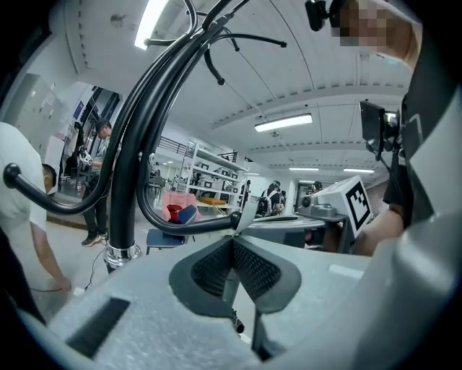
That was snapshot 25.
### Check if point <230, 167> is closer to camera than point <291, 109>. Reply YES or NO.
NO

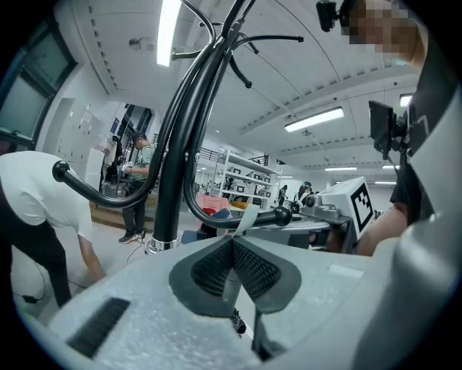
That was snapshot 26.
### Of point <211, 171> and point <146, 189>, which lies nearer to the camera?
point <146, 189>

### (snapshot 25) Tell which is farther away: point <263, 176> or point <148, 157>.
point <263, 176>

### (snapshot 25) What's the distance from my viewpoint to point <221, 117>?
approx. 261 centimeters

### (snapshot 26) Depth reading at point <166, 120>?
approx. 12 centimeters

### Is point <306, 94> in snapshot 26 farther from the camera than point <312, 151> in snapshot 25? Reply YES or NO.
NO

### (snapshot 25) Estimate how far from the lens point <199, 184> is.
approx. 265 centimeters

